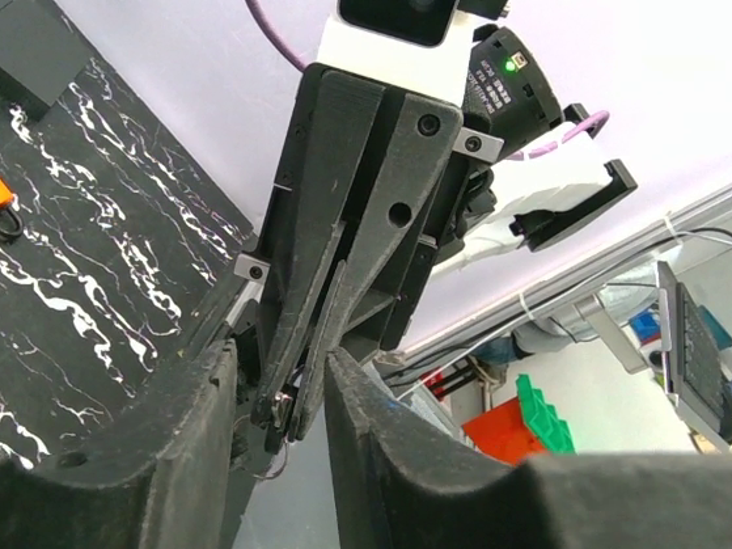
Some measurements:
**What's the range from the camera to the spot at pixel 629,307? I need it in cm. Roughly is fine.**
That's 89 cm.

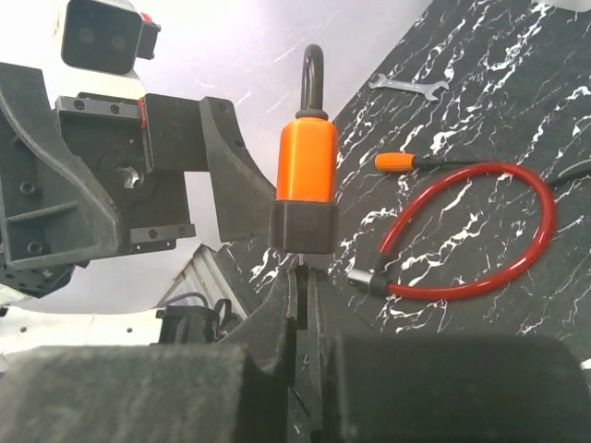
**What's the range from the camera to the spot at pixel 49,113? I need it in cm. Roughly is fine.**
That's 20 cm.

